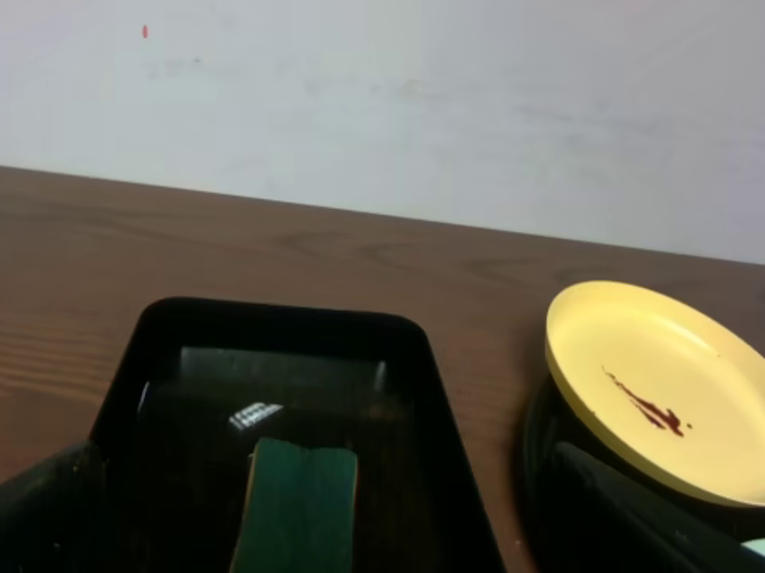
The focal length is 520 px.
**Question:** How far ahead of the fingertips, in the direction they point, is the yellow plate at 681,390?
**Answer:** 222 mm forward.

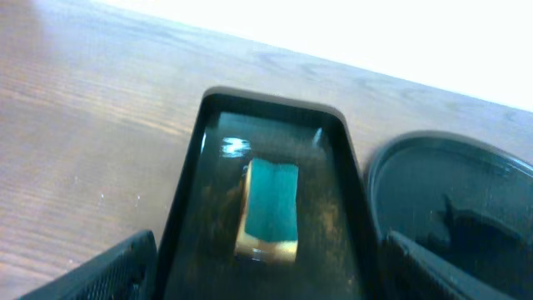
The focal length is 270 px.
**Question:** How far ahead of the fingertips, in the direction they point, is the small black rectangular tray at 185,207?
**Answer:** 142 mm forward.

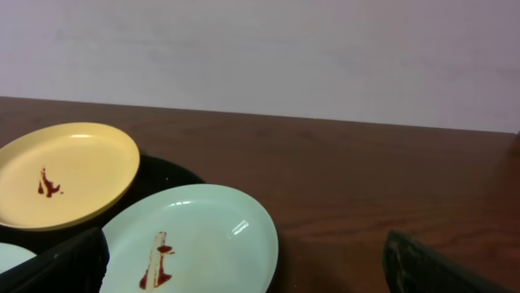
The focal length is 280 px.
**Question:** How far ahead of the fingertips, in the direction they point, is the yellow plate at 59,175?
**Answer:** 243 mm forward.

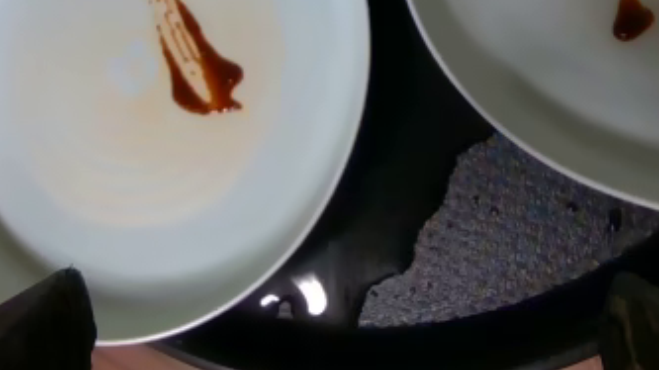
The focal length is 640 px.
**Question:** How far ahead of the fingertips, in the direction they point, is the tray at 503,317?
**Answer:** 79 mm forward.

